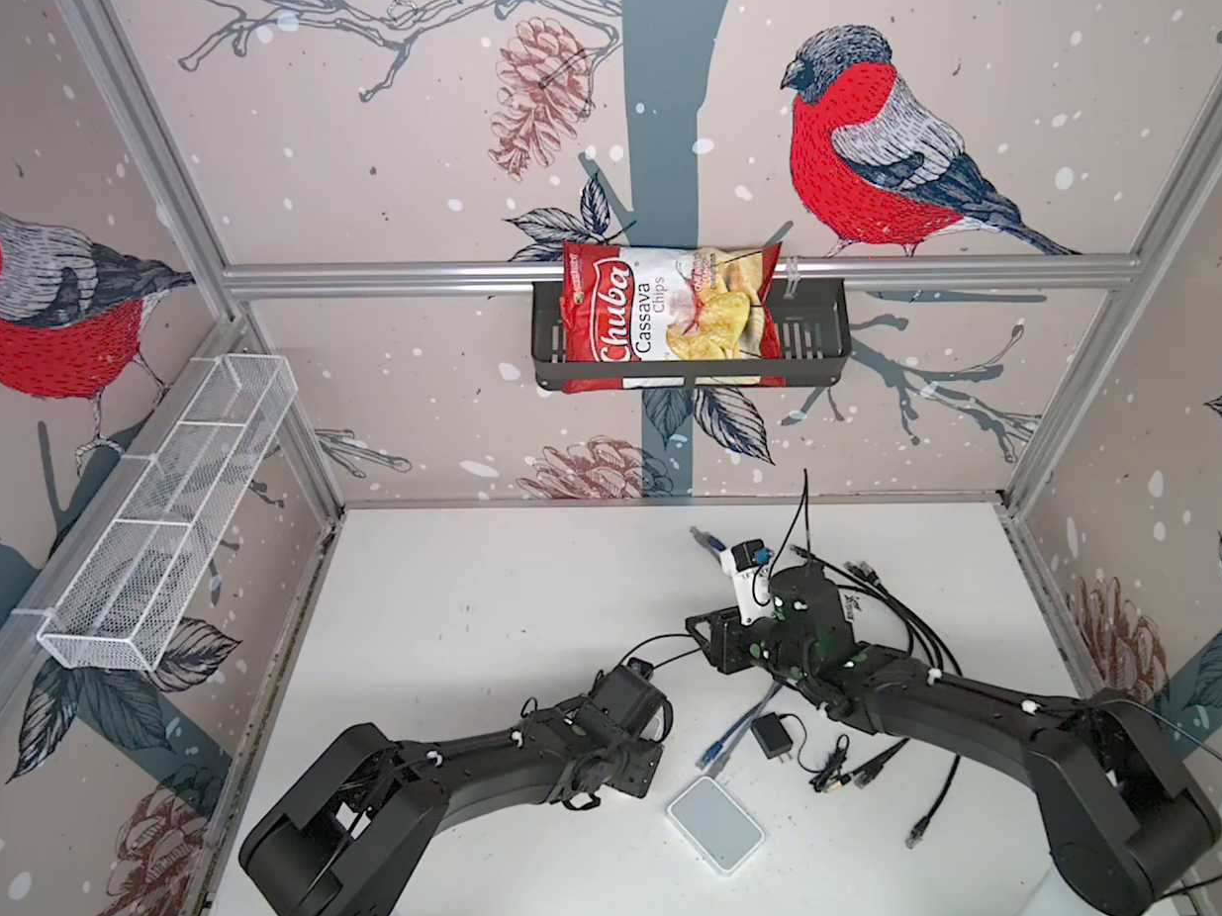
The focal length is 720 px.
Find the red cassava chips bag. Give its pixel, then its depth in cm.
(619, 301), 90.7 cm
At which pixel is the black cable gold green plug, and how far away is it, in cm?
(854, 569), 114.2 cm
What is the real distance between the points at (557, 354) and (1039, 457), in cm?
82.7
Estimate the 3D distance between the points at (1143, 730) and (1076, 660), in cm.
67.6
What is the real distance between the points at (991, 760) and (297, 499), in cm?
109.3
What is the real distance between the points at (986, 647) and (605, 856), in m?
0.629
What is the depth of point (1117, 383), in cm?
103.8
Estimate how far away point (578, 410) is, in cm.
116.9
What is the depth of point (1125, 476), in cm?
100.6
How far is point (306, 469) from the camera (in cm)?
120.5
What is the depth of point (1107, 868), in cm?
46.7
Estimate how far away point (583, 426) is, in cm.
119.2
